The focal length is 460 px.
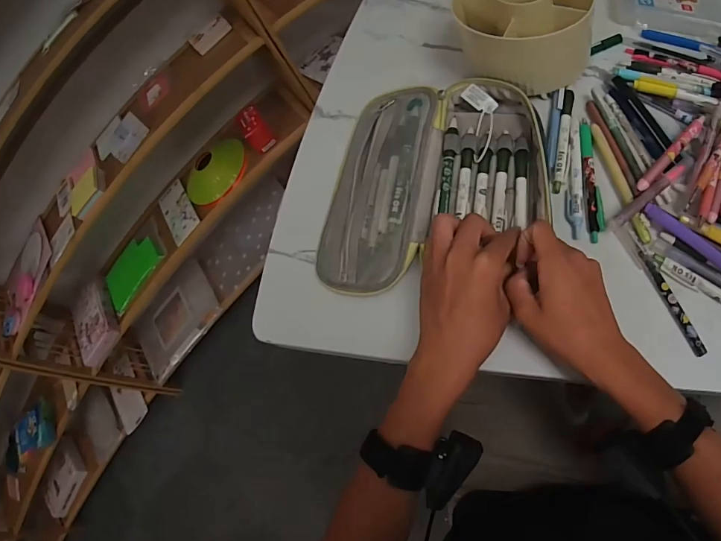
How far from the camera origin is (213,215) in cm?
103.3

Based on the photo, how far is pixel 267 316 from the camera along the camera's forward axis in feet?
1.557

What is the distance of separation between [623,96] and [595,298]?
0.817 feet

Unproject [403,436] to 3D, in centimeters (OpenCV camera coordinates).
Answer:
(2.9, 12.6, 33.4)

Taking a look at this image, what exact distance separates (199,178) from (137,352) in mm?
616

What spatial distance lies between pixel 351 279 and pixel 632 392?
0.269 meters

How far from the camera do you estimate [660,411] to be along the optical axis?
0.261 m

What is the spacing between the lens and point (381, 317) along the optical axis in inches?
16.68

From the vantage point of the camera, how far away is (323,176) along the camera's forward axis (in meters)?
0.501

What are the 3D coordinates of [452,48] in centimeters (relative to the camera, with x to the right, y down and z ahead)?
(9.6, -28.2, 52.4)

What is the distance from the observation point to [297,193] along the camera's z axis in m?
0.508

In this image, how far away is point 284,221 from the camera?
0.504 metres

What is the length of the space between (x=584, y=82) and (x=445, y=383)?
1.178ft

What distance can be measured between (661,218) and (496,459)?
31.7 cm

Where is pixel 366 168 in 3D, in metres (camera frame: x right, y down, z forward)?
(0.003, -0.103, 0.461)

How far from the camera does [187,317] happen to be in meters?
1.317

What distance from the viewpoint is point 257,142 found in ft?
3.346
